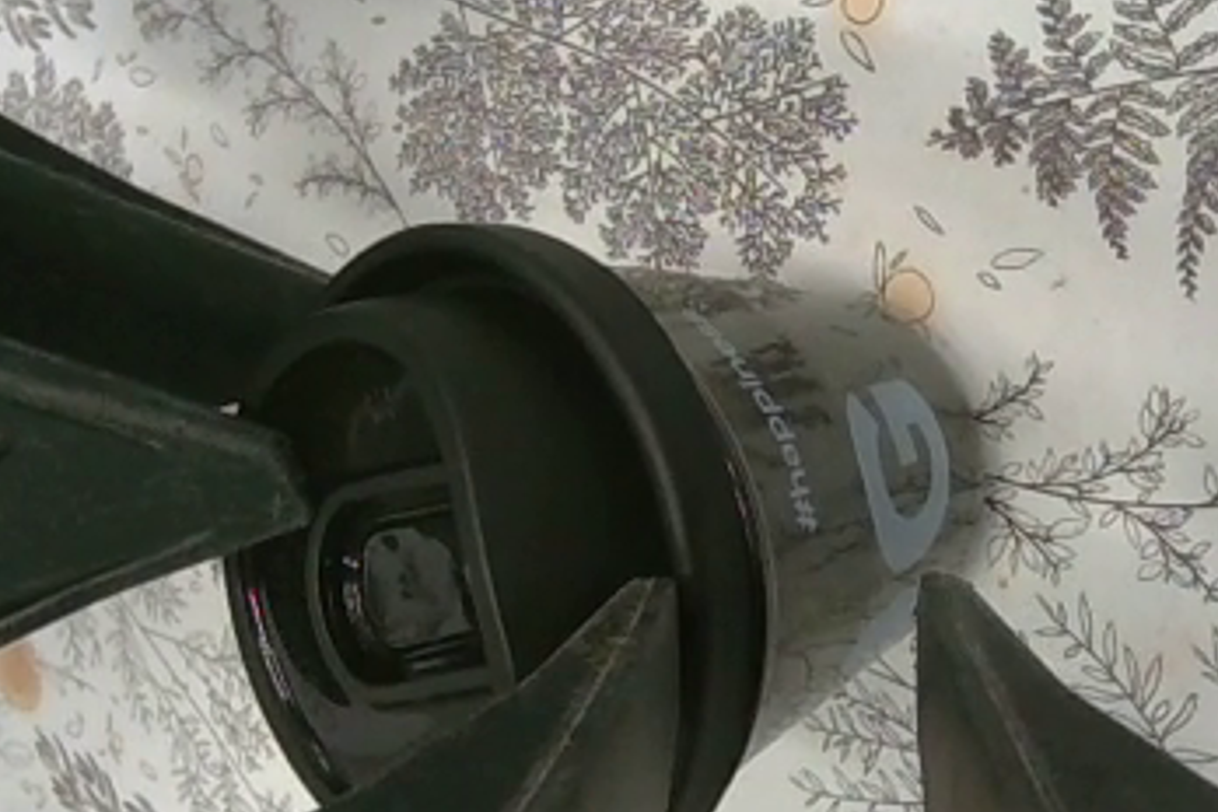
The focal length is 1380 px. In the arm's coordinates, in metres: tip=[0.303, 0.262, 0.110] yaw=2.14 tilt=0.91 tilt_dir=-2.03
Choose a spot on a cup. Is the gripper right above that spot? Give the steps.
Cup: at (740, 460)
Spot straight below the gripper: (1121, 490)
Error right in the image ≈ -0.015 m
Error up in the image ≈ 0.014 m
Image right, in the arm's axes = (cos(yaw), sin(yaw)) = (cos(2.14), sin(2.14)) = (-0.539, 0.842)
Image up, in the arm's axes = (-sin(yaw), cos(yaw)) = (-0.842, -0.539)
Move = error right × image right + error up × image up = -0.015 × (-0.539, 0.842) + 0.014 × (-0.842, -0.539) = (-0.004, -0.020) m
New position = tip + move = (0.303, 0.262) + (-0.004, -0.020) = (0.299, 0.242) m
Length of the move = √((-0.004)² + (-0.020)²) = 0.02040 m
Lined up (within 0.02 m)? 0.02040 ≥ 0.02, so no
